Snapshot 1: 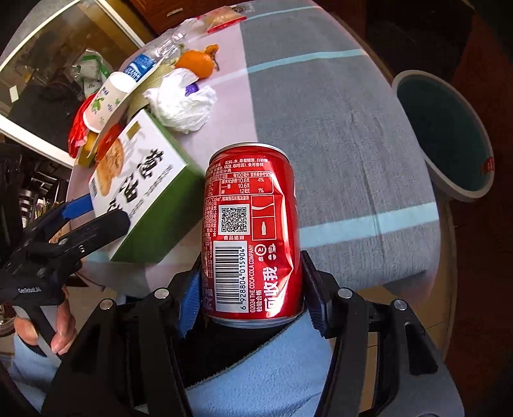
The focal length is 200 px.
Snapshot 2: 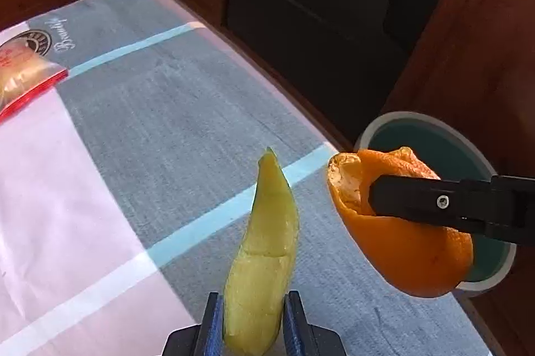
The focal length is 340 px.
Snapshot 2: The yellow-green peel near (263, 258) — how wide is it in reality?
0.023 m
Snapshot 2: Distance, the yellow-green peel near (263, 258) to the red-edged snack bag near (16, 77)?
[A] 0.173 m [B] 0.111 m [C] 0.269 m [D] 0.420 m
C
